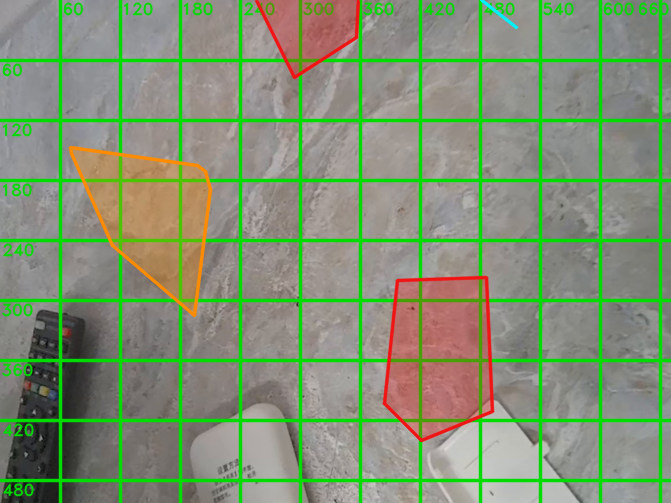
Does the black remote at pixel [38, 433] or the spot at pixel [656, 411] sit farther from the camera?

the black remote at pixel [38, 433]

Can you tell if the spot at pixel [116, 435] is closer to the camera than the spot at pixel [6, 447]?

yes

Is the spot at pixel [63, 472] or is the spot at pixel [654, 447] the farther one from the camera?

the spot at pixel [63, 472]

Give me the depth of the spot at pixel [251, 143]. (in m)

about 0.301 meters

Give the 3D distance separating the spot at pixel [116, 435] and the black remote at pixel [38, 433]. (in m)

about 0.052 meters

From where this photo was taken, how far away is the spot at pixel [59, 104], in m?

about 0.416 meters

